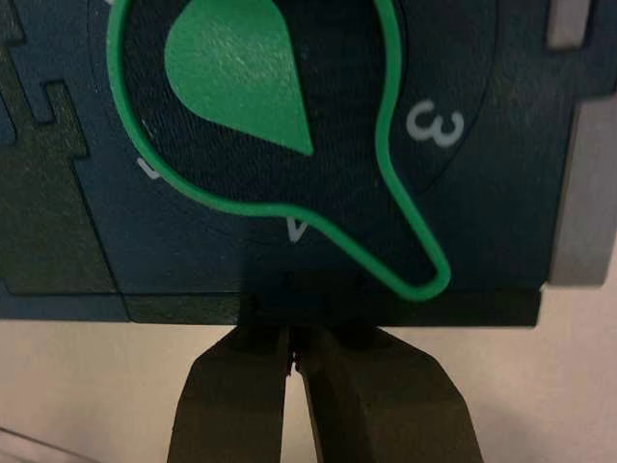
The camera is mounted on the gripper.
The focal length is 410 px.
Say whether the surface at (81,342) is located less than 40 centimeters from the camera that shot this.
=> yes
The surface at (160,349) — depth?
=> 23.5 centimeters
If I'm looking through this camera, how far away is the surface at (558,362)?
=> 20.5 centimeters
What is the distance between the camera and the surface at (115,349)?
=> 24.0 centimeters
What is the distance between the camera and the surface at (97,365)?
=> 24.9 centimeters
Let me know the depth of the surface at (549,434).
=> 22.6 centimeters
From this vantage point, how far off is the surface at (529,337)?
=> 20.2 centimeters
